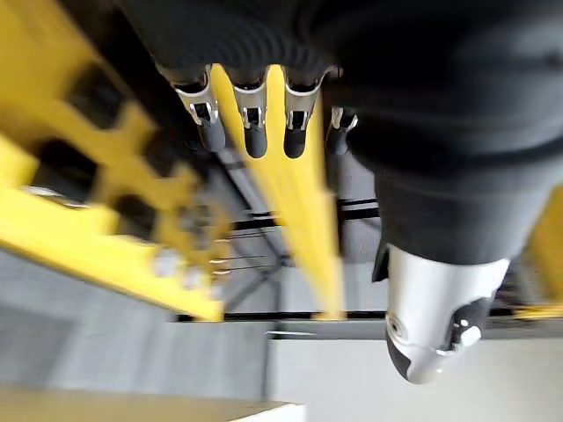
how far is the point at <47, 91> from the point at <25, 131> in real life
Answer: 3.5in
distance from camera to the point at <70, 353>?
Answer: 27.8in
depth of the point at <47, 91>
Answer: 18.6in
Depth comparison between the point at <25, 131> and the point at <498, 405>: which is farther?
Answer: The point at <498, 405>
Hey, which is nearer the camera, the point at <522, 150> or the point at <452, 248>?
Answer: The point at <522, 150>
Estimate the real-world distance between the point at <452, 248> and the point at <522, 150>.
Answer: 1.8in
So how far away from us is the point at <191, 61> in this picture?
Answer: 3.0in
